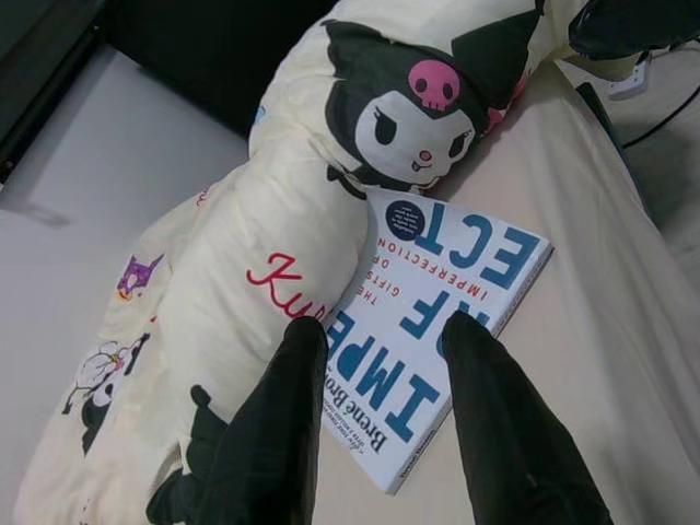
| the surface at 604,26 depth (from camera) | 186mm |
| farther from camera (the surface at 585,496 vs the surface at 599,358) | the surface at 599,358 |
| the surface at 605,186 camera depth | 346mm |
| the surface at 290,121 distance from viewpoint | 364mm |
